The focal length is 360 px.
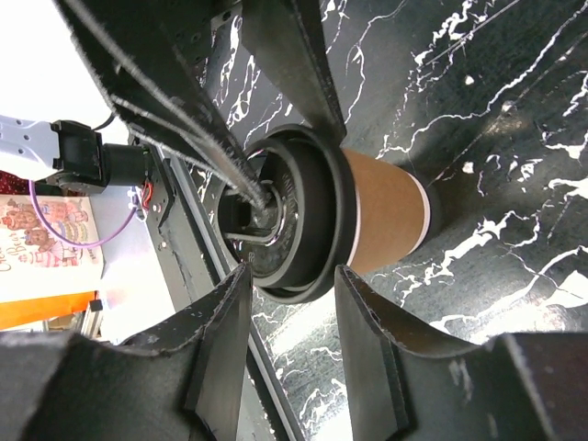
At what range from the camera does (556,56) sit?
0.559 ft

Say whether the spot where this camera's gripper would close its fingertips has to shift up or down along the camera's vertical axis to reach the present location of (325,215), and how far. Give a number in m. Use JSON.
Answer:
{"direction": "up", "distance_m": 0.023}

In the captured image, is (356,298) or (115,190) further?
(115,190)

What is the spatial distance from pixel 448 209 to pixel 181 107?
0.524ft

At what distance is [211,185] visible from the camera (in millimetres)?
427

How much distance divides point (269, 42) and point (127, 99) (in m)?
0.069

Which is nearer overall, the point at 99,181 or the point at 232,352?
the point at 232,352

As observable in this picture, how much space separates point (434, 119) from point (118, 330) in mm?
754

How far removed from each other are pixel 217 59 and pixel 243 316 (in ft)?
1.208

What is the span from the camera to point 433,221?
0.725 ft

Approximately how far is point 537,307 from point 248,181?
0.157 meters

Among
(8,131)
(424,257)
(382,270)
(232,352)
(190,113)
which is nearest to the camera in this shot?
(232,352)

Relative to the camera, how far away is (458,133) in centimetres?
20.7

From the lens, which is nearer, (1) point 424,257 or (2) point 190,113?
(2) point 190,113

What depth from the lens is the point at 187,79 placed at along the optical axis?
0.418 feet

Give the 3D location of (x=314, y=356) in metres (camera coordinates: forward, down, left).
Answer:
(0.307, 0.112, -0.015)

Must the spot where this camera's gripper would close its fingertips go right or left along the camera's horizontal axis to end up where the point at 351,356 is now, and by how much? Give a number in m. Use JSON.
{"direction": "right", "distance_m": 0.017}

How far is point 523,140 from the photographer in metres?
0.182

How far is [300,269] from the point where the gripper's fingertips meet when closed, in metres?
0.007

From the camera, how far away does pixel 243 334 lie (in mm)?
121

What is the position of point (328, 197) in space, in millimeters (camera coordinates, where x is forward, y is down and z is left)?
(152, -12, -13)

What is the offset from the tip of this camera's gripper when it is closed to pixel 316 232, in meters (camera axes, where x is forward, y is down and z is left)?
(0.001, -0.016, -0.010)

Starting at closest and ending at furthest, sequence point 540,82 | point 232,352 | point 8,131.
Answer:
point 232,352 < point 540,82 < point 8,131

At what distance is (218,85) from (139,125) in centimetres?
26.7

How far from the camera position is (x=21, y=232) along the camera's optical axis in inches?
29.29

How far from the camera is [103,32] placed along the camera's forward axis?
0.341 ft

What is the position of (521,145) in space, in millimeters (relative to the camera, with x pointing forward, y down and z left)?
(183, -40, -115)
